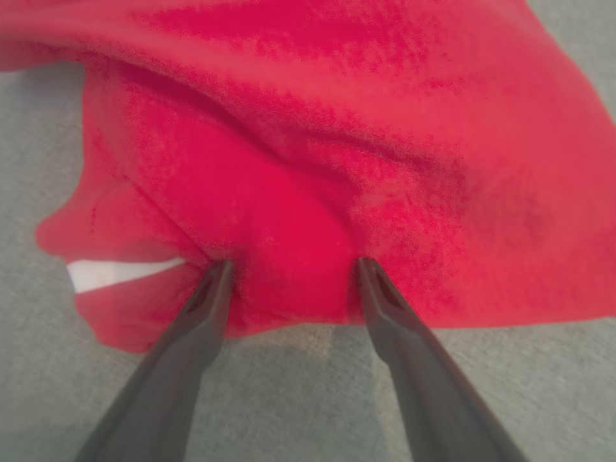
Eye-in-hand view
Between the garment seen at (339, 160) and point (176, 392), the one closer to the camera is point (176, 392).
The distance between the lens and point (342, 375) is 98 mm.
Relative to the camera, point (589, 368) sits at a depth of 112 mm.
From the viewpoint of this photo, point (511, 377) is 106 mm away.
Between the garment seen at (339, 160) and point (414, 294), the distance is 52 mm.
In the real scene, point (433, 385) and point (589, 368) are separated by 94 mm, point to point.
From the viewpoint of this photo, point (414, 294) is 107 mm away.
